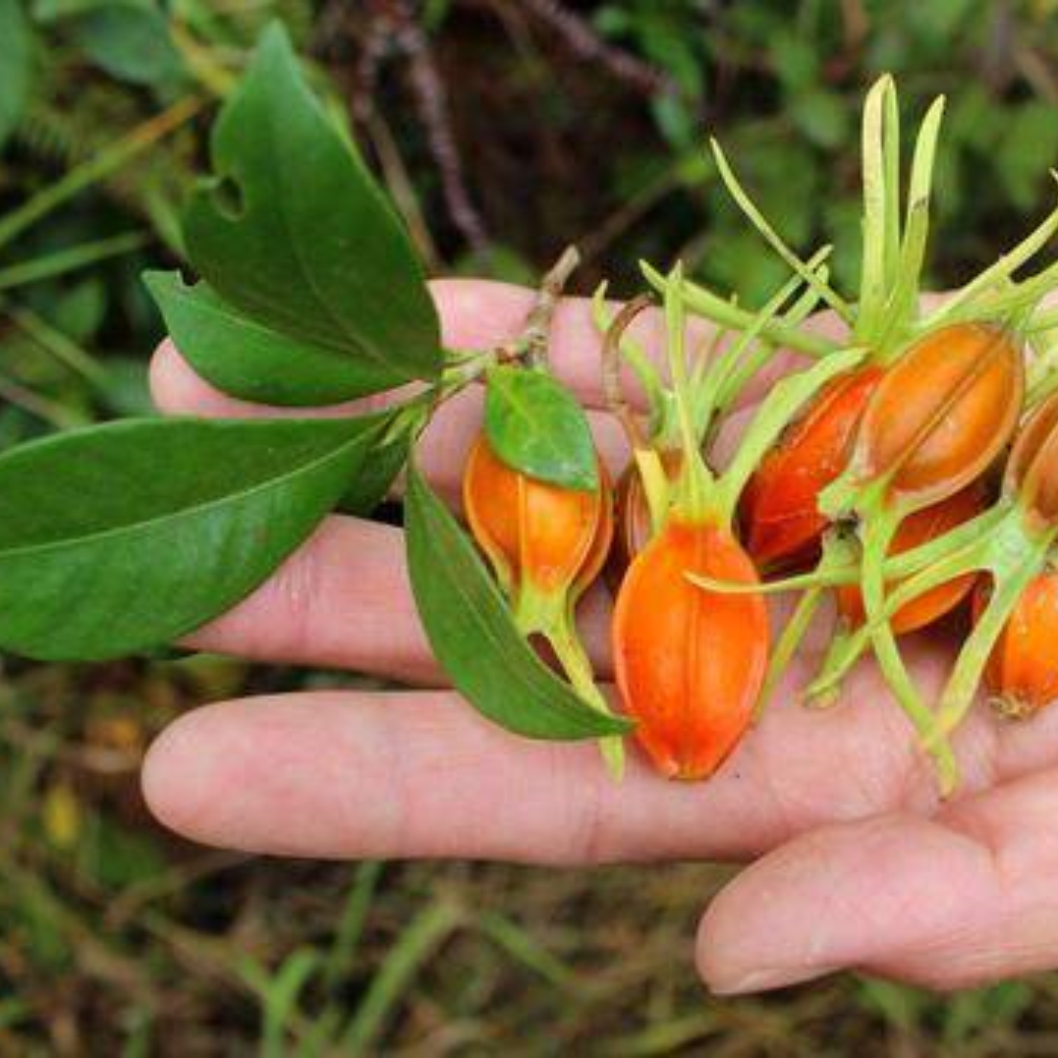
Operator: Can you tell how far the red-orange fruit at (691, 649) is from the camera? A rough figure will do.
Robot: Estimated at 35 cm.
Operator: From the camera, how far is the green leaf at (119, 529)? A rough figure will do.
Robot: 34 cm, roughly.
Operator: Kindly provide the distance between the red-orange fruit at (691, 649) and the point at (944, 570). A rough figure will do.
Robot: 4 cm
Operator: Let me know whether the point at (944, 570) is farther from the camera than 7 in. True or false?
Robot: true
